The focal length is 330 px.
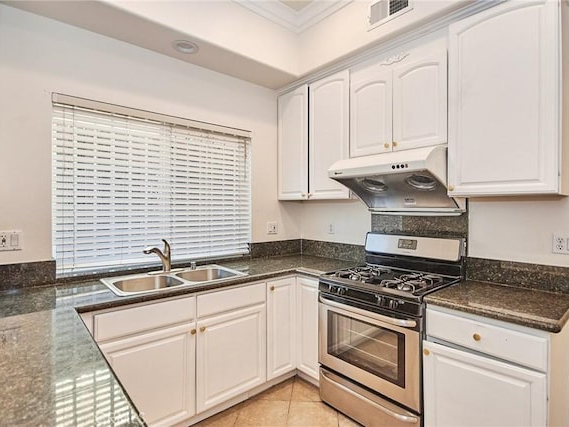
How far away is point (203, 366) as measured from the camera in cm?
205

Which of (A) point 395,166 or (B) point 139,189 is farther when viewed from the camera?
(B) point 139,189

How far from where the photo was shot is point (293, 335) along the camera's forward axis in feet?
8.20

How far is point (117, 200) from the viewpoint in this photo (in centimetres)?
227

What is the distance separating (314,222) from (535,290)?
1.80m

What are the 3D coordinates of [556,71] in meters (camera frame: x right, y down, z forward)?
(1.29, -0.67, 1.52)

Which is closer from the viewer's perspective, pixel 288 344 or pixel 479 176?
pixel 479 176

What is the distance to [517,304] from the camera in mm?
1550

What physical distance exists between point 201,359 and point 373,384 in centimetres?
105

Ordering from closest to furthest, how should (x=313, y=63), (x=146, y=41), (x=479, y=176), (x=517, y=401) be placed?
(x=517, y=401), (x=479, y=176), (x=146, y=41), (x=313, y=63)

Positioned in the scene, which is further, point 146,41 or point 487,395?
point 146,41

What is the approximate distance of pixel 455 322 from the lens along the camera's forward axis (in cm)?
160

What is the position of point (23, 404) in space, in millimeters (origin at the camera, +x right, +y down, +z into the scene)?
(-596, 437, 759)

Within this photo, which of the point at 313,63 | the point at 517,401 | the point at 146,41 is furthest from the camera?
the point at 313,63

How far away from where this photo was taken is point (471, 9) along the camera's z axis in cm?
184

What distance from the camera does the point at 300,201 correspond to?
10.8 feet

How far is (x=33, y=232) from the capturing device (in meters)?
1.96

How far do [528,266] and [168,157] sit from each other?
8.14 ft

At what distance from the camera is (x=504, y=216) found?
1.94 metres

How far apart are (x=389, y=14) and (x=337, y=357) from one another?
7.50ft

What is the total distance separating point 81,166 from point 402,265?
228 centimetres

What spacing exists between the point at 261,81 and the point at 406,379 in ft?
8.31

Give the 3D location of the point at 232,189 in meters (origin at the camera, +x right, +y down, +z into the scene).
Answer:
(-0.46, -0.21, 2.89)
